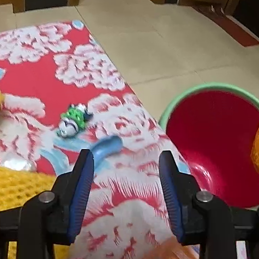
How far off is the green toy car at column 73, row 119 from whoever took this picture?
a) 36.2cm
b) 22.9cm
b)
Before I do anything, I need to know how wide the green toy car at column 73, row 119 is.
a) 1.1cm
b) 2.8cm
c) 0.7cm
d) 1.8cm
b)
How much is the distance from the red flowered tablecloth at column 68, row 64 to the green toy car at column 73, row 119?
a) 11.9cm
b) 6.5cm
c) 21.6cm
a)
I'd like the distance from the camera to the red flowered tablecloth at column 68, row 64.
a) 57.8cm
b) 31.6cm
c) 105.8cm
b)
